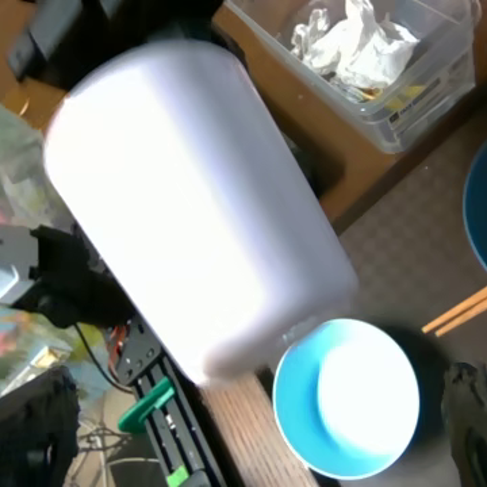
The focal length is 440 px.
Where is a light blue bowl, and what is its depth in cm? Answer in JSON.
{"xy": [330, 457], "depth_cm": 35.2}
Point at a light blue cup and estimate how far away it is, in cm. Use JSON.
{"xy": [345, 407], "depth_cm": 38.3}
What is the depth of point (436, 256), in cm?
39.1
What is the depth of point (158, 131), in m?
0.123
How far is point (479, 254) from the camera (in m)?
0.329
